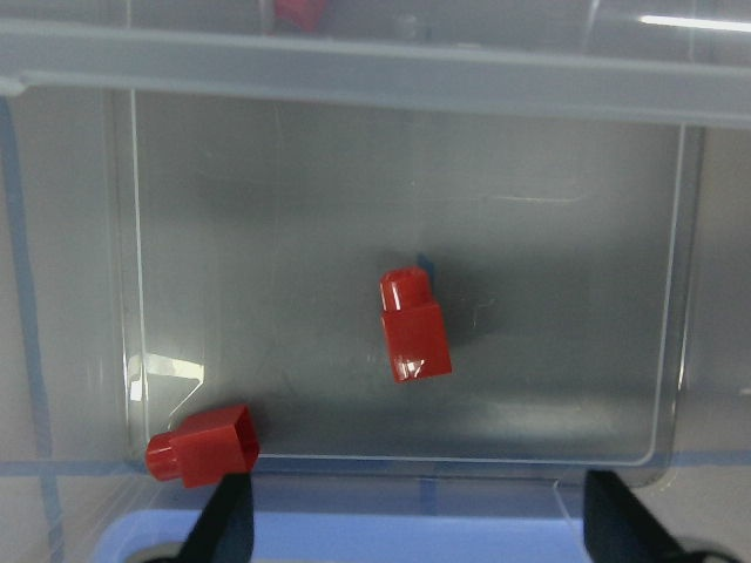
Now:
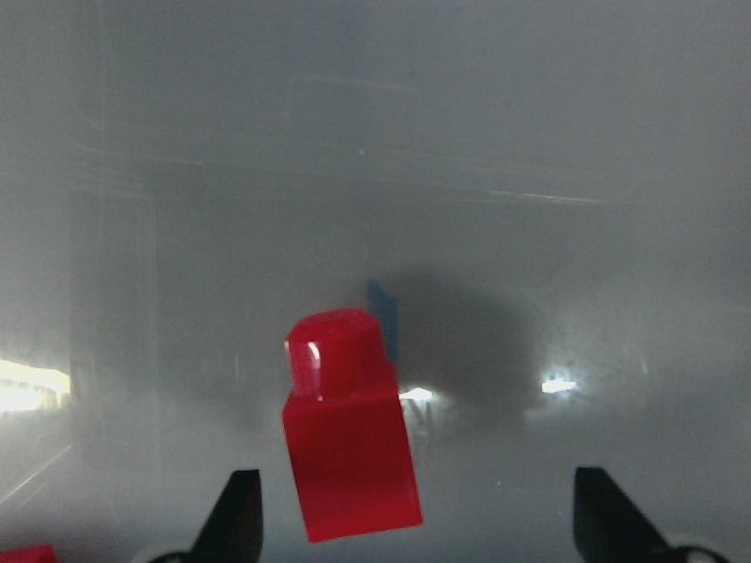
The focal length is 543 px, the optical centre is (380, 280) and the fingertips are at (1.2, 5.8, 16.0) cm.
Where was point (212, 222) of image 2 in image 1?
[331, 223]
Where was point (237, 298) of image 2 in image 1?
[346, 265]
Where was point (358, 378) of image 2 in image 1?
[418, 299]
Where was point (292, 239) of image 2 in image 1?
[375, 232]
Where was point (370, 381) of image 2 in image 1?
[424, 301]
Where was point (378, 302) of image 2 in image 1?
[424, 264]
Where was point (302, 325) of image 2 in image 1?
[388, 274]
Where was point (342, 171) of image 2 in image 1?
[402, 194]
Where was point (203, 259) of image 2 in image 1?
[326, 244]
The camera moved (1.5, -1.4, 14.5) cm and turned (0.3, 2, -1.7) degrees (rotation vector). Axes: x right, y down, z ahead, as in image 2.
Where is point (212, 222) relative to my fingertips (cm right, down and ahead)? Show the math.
In image 1: (331, 223)
Lens distortion: small
Corrected for the turn = (331, 223) rotated by (-0.3, -2, 1.7) degrees = (314, 224)
Disparity in x = 314 - 212 = 102 px
Pixels from centre = 314 - 380 = -66 px
Depth = (focal length * move right - pixels from centre * move ahead) / disparity = (543 * 1.5 - (-66) * 14.5) / 102 = (814.5 - (-957)) / 102 = 1771.5 / 102 = 17.4 cm
Right of the camera = (x - centre x) * depth / focal length = (212 - 380) * 17.4 / 543 = -5.4 cm
Down from the camera = (y - centre y) * depth / focal length = (222 - 280) * 17.4 / 543 = -1.9 cm
Offset = (right, down, depth) - fingertips = (-5.4, -1.9, 17.4) - (1.2, 5.8, 16.0) = (-6.6, -7.7, 1.4) cm
Between the fingers? no
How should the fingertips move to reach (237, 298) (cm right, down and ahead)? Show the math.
In image 1: (346, 265)
Lens distortion: small
Corrected for the turn = (346, 265) rotated by (-0.3, -2, 1.7) degrees = (327, 267)
Disparity in x = 327 - 237 = 90 px
Pixels from centre = 327 - 380 = -53 px
Depth = (focal length * move right - pixels from centre * move ahead) / disparity = (543 * 1.5 - (-53) * 14.5) / 90 = (814.5 - (-768.5)) / 90 = 1583 / 90 = 17.6 cm
Right of the camera = (x - centre x) * depth / focal length = (237 - 380) * 17.6 / 543 = -4.6 cm
Down from the camera = (y - centre y) * depth / focal length = (298 - 280) * 17.6 / 543 = 0.6 cm
Offset = (right, down, depth) - fingertips = (-4.6, 0.6, 17.6) - (1.2, 5.8, 16.0) = (-5.8, -5.2, 1.6) cm
Between the fingers? no
